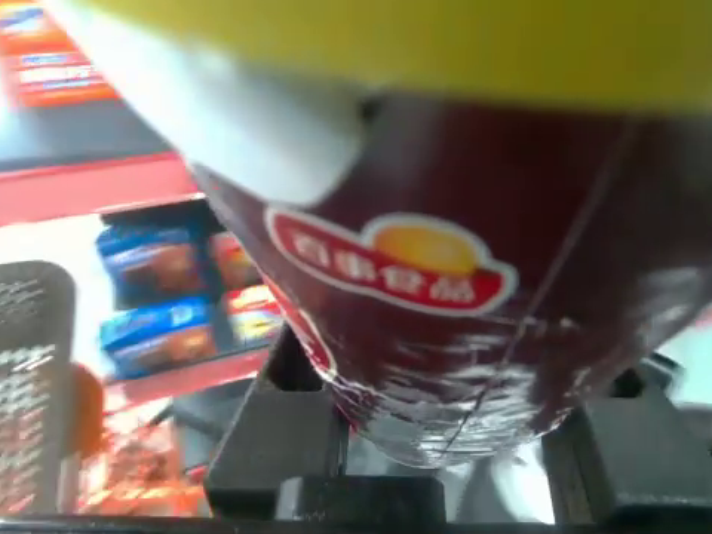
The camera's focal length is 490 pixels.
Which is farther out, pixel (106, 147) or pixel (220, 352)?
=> pixel (220, 352)
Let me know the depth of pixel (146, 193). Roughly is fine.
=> ~35 cm
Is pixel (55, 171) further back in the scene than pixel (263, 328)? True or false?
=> false
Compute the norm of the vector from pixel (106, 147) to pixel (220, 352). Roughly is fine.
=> ~29 cm
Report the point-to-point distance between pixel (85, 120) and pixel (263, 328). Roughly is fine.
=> ~31 cm
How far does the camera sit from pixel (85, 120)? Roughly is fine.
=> ~37 cm
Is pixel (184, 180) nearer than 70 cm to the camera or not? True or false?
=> true
